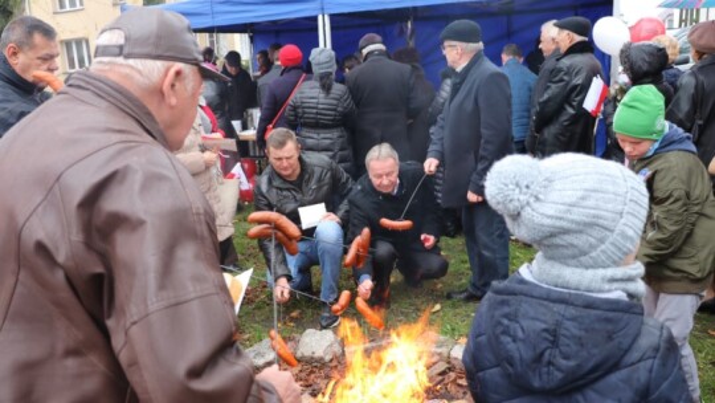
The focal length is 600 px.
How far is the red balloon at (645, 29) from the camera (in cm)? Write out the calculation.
Endpoints: (629, 30), (666, 30)
Real size: about 39.3 cm
Size in the image = 666 - 629 = 37 px
Distance from the camera = focal length * real size / size in the image = 600 * 39.3 / 37 = 637.3 cm
